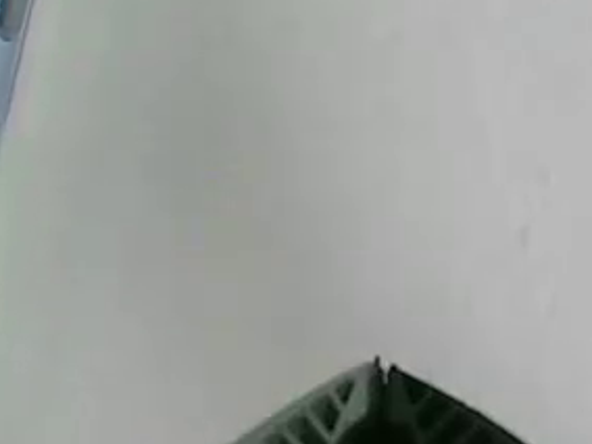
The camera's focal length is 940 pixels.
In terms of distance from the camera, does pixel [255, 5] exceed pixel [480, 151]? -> yep
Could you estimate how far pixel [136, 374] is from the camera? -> 39.1 centimetres
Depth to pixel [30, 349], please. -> 41.8 centimetres
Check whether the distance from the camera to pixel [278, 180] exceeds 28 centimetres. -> yep
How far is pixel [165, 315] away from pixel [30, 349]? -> 6.7 centimetres
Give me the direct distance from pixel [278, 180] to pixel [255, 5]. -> 7.5 centimetres
